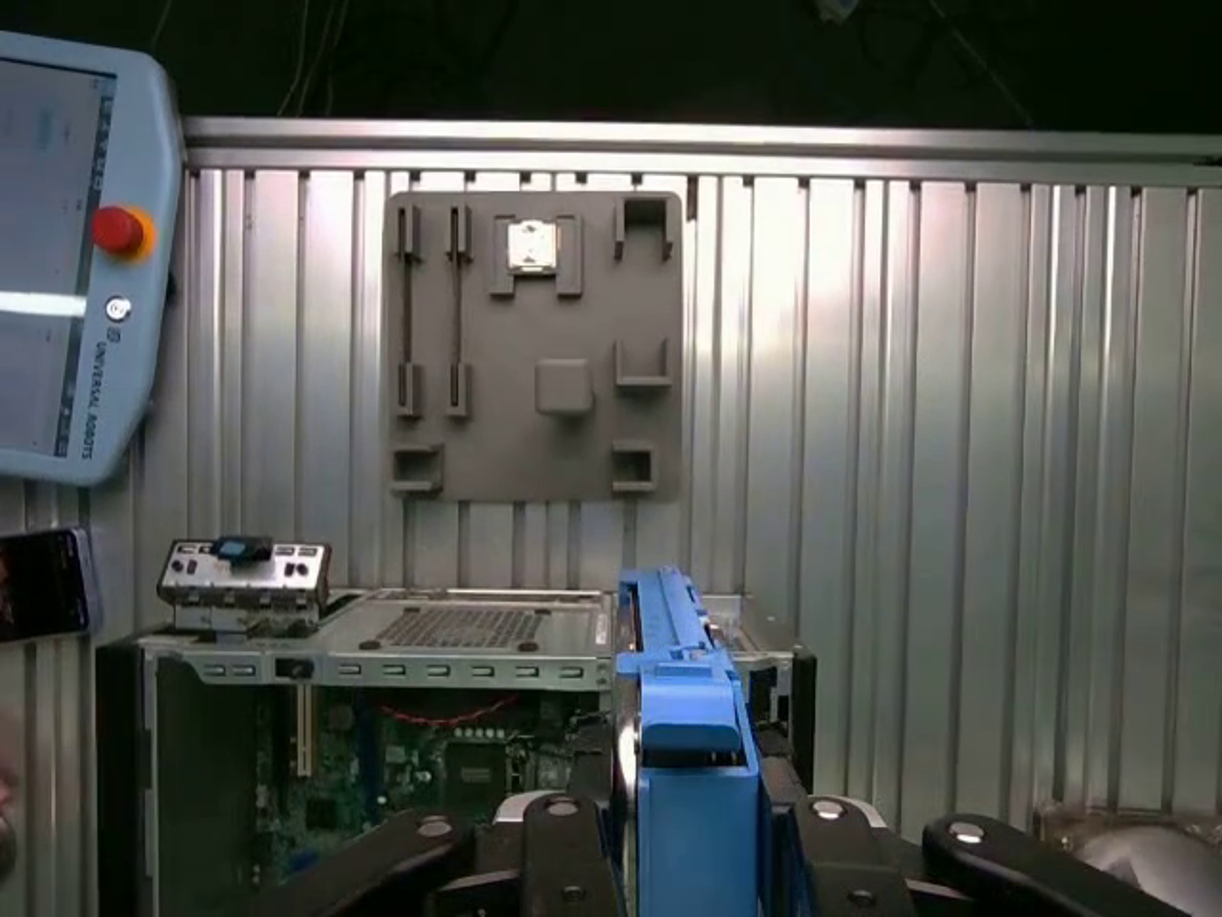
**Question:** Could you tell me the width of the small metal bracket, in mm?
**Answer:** 34 millimetres.

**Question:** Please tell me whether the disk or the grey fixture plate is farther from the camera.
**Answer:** The grey fixture plate.

